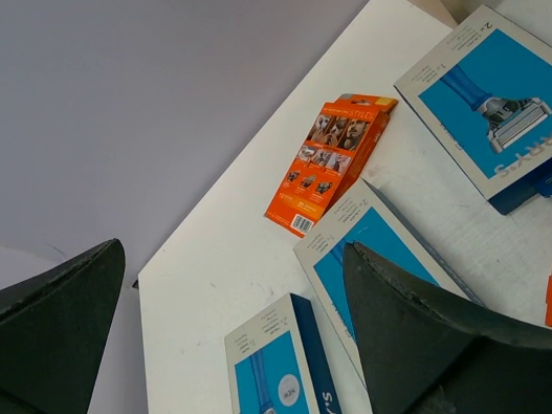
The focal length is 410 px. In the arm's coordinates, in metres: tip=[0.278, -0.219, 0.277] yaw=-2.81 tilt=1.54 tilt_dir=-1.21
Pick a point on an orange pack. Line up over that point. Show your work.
Orange pack: at (335, 151)
Spot straight below the gripper: (511, 380)
Error right in the picture ≈ -0.095 m
Error up in the picture ≈ 0.271 m
Picture right, in the arm's axes = (cos(yaw), sin(yaw)) = (cos(-2.81), sin(-2.81)) = (-0.946, -0.326)
Picture up, in the arm's axes = (-sin(yaw), cos(yaw)) = (0.326, -0.946)
Move = error right × picture right + error up × picture up = -0.095 × (-0.946, -0.326) + 0.271 × (0.326, -0.946) = (0.178, -0.225) m
Goal = tip + move = (0.278, -0.219) + (0.178, -0.225) = (0.456, -0.444) m
Distance to move = √(0.178² + (-0.225)²) = 0.287 m
Lined up before the move (within 0.02 m)? 0.287 ≥ 0.02, so no
